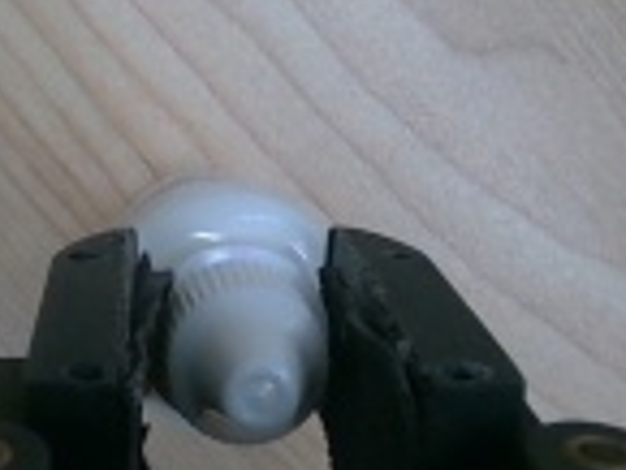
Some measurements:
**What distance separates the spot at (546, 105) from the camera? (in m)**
0.167 m

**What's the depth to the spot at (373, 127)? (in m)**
0.162 m

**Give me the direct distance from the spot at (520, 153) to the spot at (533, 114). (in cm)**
0.7 cm

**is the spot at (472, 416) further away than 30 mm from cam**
yes

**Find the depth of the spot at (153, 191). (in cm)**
15.7 cm

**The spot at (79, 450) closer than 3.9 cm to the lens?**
no

